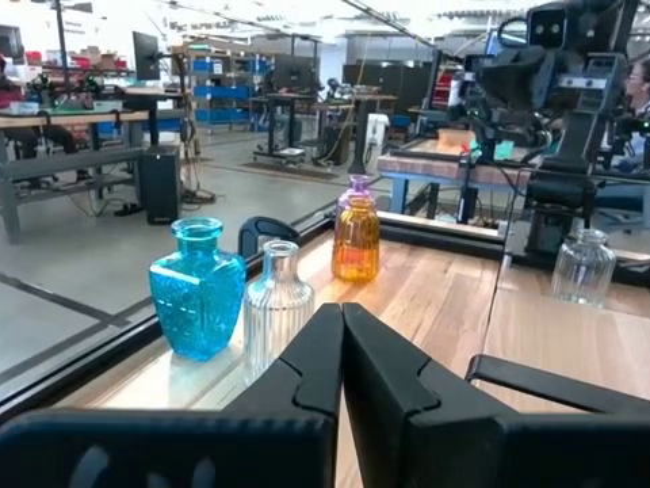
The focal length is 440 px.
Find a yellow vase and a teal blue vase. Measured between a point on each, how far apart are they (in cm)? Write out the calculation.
Yellow vase: at (354, 248), depth: about 59.5 cm
Teal blue vase: at (195, 277), depth: about 38.2 cm
Difference in the image plane: about 16.3 cm
Depth difference = 59.5 - 38.2 = 21.3 cm
Distance = sqrt(difference in the image plane^2 + depth difference^2) = sqrt(16.3^2 + 21.3^2) = 26.8 cm
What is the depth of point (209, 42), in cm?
550.6
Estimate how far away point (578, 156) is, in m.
0.615
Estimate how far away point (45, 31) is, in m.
4.587
